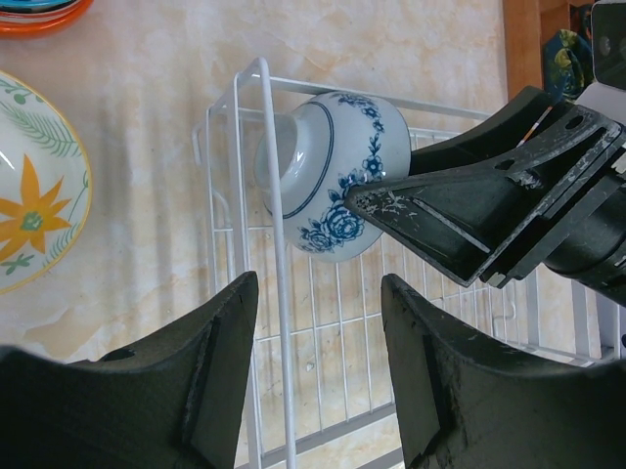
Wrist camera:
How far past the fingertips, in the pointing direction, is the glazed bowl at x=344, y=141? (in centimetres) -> 9.1 centimetres
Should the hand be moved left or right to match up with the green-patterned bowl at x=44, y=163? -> left
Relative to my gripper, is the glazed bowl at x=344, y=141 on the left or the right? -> right
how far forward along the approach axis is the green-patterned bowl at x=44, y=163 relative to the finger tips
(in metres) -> 0.098 metres
